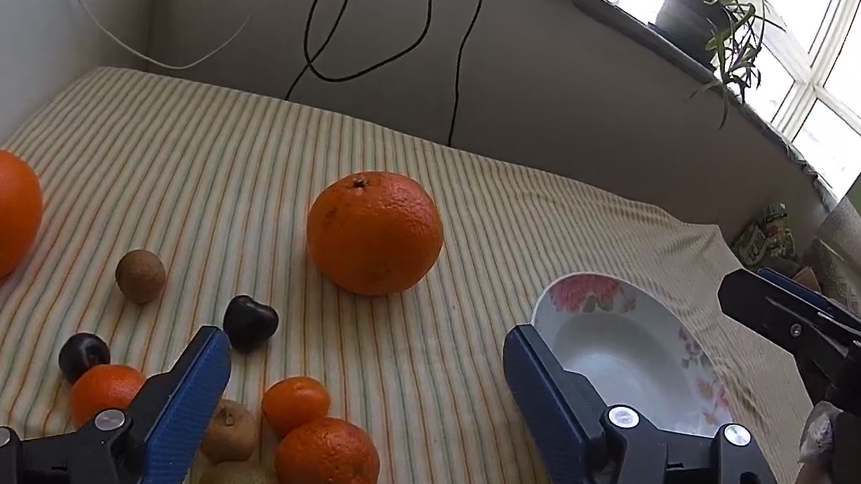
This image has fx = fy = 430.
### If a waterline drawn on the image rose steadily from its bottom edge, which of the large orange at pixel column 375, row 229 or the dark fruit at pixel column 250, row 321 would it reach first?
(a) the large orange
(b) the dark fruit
b

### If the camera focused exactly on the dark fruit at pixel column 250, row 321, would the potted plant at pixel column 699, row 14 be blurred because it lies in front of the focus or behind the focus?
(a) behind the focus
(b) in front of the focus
a

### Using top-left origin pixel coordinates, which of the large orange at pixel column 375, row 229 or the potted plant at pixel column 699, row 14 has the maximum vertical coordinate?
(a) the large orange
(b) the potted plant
a

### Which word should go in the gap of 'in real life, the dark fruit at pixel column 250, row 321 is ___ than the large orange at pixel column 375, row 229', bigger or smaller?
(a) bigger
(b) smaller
b

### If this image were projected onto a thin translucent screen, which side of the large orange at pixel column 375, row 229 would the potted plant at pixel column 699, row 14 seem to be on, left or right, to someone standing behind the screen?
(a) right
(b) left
b

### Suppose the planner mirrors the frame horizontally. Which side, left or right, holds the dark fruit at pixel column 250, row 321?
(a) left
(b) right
b

